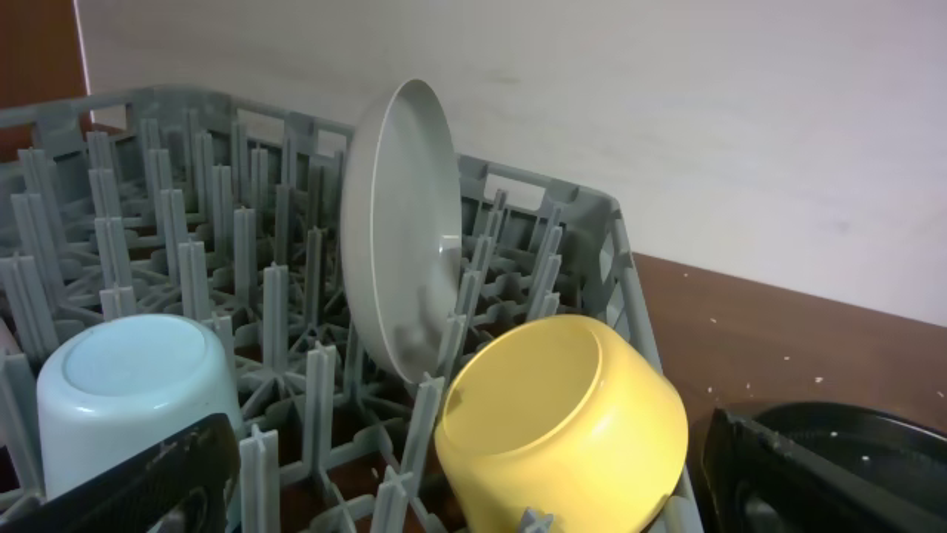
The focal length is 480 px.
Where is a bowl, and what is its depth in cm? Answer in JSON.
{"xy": [570, 422], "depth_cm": 18.2}
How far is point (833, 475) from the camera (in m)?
0.07
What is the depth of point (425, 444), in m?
0.23
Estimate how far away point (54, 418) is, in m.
0.15
